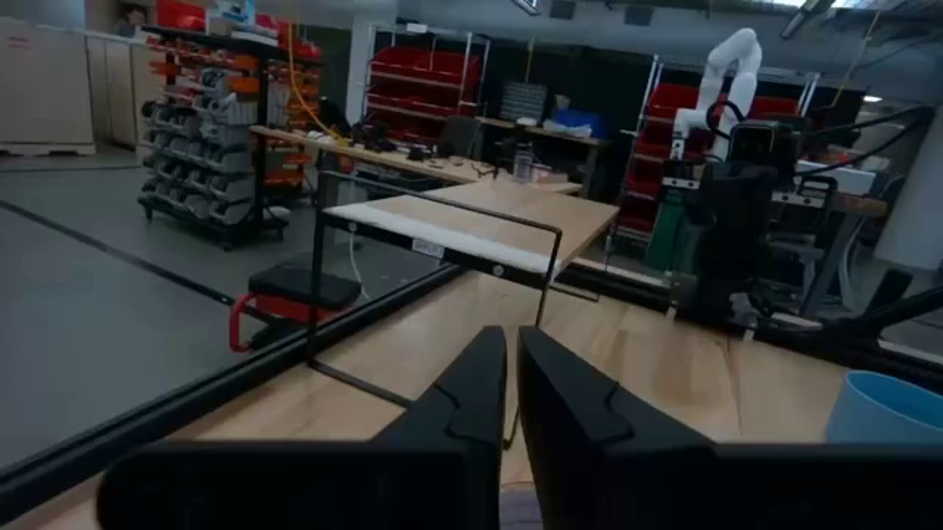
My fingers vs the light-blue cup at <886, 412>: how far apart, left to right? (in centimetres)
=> 26.5 right
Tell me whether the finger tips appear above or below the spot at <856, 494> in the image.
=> above
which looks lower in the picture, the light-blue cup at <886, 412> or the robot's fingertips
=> the light-blue cup at <886, 412>
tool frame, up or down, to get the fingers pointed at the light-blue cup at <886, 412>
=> down
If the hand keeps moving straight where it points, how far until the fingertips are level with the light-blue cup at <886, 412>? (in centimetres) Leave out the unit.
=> 16.9
